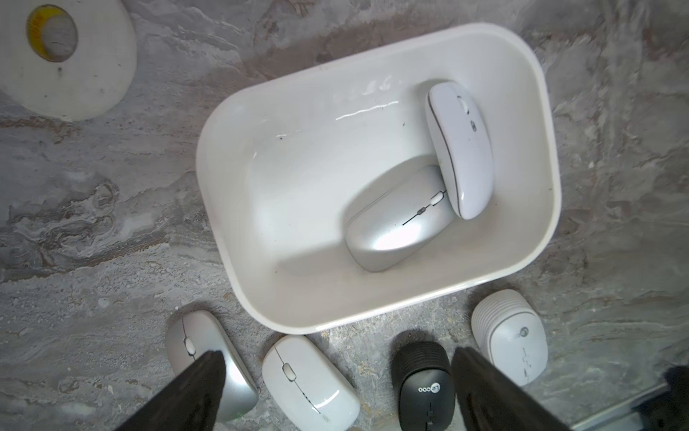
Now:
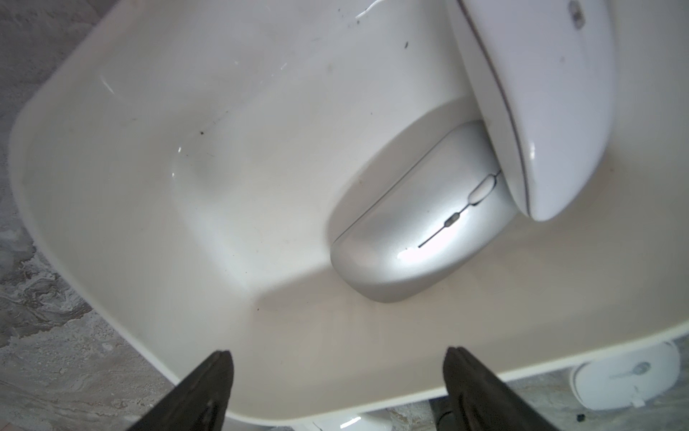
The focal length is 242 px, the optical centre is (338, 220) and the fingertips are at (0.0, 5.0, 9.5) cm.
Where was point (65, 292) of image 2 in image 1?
[96, 237]
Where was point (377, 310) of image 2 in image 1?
[369, 274]
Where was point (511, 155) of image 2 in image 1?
[451, 181]
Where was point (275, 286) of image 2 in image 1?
[294, 254]
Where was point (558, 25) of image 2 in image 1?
[467, 128]
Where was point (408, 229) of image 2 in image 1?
[397, 214]
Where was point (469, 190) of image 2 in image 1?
[430, 197]
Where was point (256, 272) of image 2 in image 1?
[282, 241]
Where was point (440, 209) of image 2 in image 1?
[415, 204]
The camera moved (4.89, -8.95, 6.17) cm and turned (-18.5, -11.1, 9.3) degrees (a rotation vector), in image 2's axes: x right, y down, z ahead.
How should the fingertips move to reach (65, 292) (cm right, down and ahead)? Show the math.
Match in image 1: (96, 237)
Lens distortion: small
With the camera's turn undone = (96, 237) rotated by (18.5, 11.1, -9.3) degrees = (173, 192)
Parallax in x = 173 − 65 = 108 px
Pixels from centre = 173 − 338 = -165 px
Depth = (focal length × move right − pixels from centre × move ahead) / parallax = (242 × 4.89 − (-165) × 6.17) / 108 = (1183.38 − (-1018.05)) / 108 = 2201.43 / 108 = 20.4 cm
Right of the camera ≈ -23.2 cm
Down from the camera ≈ 5.7 cm
Offset = (right, down, depth) − fingertips = (-23.2, 5.7, 20.4) − (0.0, 5.0, 9.5) = (-23.2, 0.7, 10.9) cm
Between the fingers? no
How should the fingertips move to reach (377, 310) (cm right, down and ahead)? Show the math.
Match in image 1: (369, 274)
Lens distortion: small
With the camera's turn undone = (369, 274) rotated by (18.5, 11.1, -9.3) degrees = (420, 186)
Parallax in y = 186 − 310 = -124 px
Pixels from centre = 186 − 220 = -34 px
Depth = (focal length × move down − pixels from centre × move ahead) / parallax = (242 × (-8.95) − (-34) × 6.17) / (-124) = (-2165.9 − (-209.78)) / (-124) = -1956.12 / (-124) = 15.8 cm
Right of the camera ≈ 2.5 cm
Down from the camera ≈ 5.5 cm
Offset = (right, down, depth) − fingertips = (2.5, 5.5, 15.8) − (0.0, 5.0, 9.5) = (2.5, 0.5, 6.3) cm
Between the fingers? no
